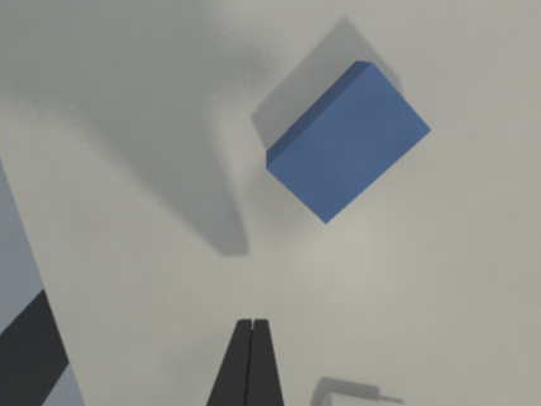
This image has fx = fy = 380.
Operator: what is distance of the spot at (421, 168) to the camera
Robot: roughly 17.3 cm
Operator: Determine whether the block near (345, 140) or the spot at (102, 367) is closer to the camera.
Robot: the block near (345, 140)
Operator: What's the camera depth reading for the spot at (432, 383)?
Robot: roughly 22.2 cm
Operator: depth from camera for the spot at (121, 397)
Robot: roughly 22.4 cm
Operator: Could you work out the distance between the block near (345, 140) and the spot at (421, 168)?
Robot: roughly 5.3 cm
